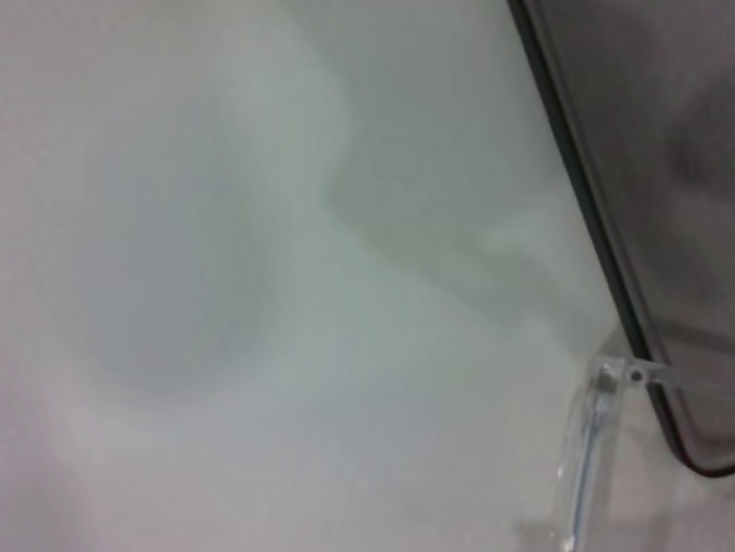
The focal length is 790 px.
Query: Depth reading at the spot at (389,331)? No need to be exact.
Result: about 23 cm
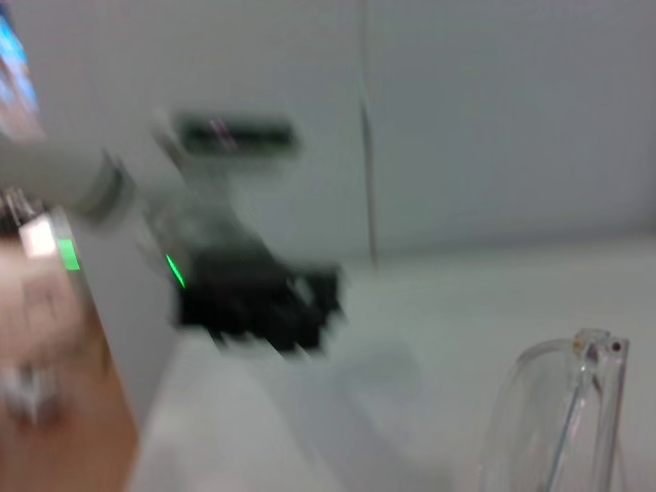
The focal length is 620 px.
Query: Depth reading at the spot at (416,177)? No need to be exact.
Result: about 74 cm
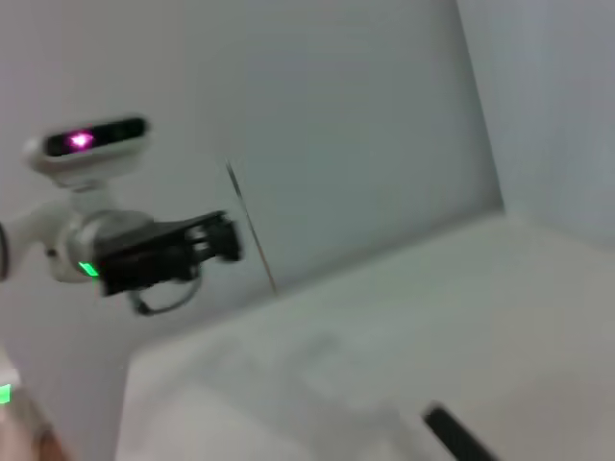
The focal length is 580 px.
Query: Depth reading at the spot at (472,84)? No need to be exact.
Result: about 83 cm
